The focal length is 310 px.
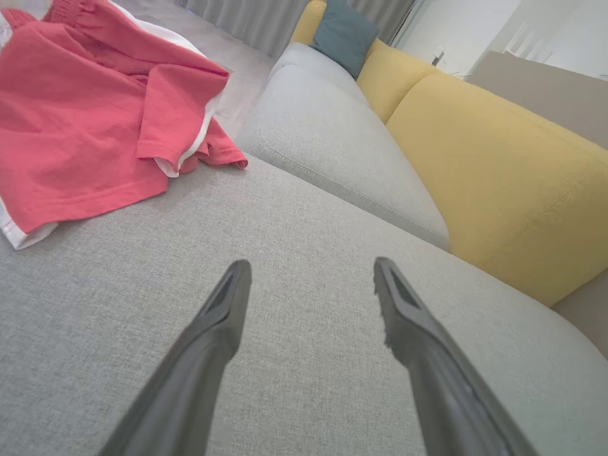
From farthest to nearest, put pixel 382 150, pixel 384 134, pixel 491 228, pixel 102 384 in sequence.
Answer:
pixel 384 134, pixel 382 150, pixel 491 228, pixel 102 384

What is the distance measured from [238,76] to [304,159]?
1805 mm

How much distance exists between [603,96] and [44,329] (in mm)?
1416

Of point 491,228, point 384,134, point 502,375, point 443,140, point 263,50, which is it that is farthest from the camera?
point 263,50

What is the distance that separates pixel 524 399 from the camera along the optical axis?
31.4 cm

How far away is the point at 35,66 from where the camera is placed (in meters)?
0.237

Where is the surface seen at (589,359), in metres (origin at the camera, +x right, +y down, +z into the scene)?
(0.500, 0.230, 0.501)

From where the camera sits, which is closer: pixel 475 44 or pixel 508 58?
pixel 508 58

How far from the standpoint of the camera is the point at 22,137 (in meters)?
0.223

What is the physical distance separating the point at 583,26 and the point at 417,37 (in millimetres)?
1435

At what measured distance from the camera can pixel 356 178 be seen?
68.6 cm

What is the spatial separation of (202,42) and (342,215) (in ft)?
8.374

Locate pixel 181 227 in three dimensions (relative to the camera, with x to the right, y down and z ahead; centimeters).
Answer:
(-10.6, -0.1, 27.0)

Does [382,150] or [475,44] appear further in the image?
[475,44]

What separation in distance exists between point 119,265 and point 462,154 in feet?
3.248

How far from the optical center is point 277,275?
27.7cm

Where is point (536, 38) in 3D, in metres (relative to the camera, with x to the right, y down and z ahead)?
(1.229, -1.006, 1.589)

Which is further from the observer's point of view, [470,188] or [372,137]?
[372,137]

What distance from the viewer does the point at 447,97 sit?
1.192 meters

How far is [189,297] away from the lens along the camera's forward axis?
0.223 meters

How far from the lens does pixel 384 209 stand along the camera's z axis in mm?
694

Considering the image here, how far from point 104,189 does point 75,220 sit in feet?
0.118

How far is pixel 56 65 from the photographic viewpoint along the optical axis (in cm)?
24.5
